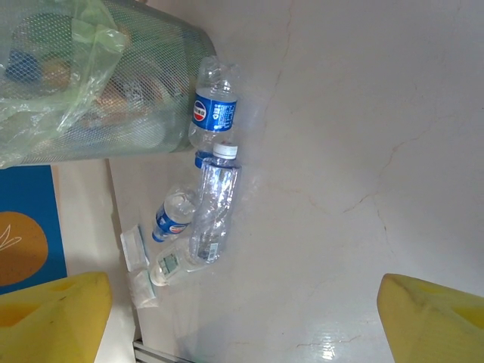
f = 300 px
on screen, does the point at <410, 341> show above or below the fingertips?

Below

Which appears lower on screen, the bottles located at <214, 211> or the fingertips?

The fingertips

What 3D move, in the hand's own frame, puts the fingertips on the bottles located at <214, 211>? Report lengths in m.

left: 0.040 / down: 0.150 / forward: 0.281

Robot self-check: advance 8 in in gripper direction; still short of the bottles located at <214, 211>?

Yes

